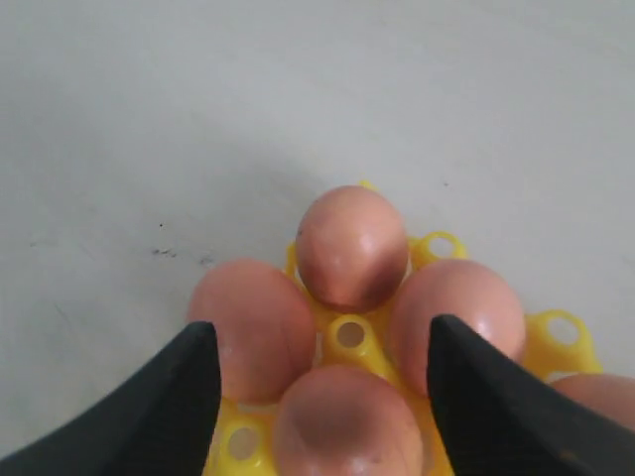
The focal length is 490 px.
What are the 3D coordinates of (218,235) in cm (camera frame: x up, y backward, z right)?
(-0.9, -25.7, -5.1)

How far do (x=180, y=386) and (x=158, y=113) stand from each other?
25.6 cm

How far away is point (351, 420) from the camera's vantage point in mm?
128

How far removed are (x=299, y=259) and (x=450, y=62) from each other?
0.182 m

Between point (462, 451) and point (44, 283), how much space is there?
238 mm

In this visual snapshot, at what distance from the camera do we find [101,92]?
0.336 meters

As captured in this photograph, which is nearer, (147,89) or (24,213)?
(24,213)

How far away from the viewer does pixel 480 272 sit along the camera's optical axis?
14.6 cm

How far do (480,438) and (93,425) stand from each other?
0.065 meters

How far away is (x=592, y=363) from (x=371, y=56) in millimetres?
223

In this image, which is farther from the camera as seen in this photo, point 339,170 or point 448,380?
point 339,170

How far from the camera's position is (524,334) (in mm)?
148

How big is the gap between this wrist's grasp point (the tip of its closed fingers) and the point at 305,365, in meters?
0.045

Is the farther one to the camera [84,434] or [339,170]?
[339,170]

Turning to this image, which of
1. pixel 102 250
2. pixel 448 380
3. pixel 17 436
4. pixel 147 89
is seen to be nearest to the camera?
pixel 448 380

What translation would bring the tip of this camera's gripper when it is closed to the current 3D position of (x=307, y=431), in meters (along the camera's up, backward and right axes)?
(-0.023, -0.009, -0.004)

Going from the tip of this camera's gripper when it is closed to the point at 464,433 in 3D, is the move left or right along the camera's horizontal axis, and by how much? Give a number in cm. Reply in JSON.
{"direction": "right", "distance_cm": 2.7}

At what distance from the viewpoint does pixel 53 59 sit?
0.366m

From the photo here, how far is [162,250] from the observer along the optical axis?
0.848ft

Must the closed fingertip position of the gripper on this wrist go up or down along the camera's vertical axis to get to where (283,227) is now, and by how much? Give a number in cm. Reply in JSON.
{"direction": "up", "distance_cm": 2.9}

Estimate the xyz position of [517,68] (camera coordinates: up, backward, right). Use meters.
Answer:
(0.086, -0.283, 0.116)

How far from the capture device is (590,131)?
0.252m

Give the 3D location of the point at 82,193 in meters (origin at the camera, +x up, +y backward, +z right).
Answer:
(0.015, -0.290, -0.137)

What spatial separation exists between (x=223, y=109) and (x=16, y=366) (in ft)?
0.585

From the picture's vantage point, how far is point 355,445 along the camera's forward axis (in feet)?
0.414

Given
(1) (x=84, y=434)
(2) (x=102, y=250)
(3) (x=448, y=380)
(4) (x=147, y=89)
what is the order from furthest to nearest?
1. (4) (x=147, y=89)
2. (2) (x=102, y=250)
3. (3) (x=448, y=380)
4. (1) (x=84, y=434)

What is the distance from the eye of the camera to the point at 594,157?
244 mm
